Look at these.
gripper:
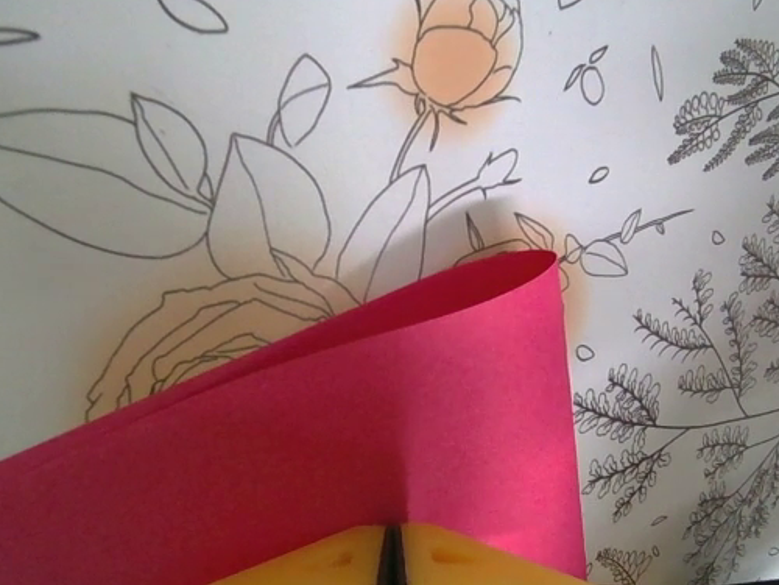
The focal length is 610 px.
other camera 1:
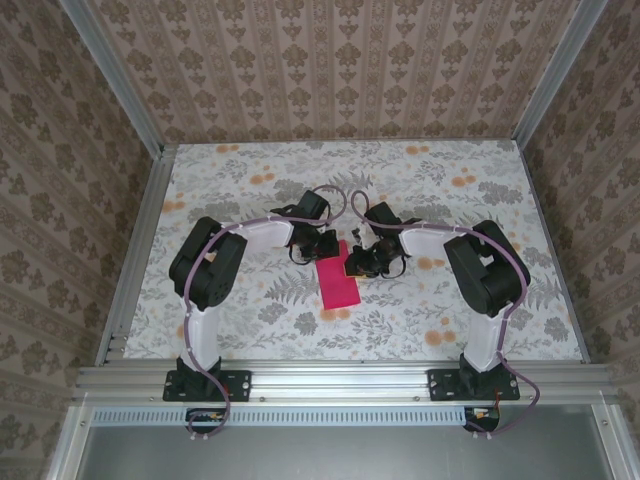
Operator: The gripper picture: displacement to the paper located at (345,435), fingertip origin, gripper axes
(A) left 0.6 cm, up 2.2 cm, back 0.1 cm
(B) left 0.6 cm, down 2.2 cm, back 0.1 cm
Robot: (A)
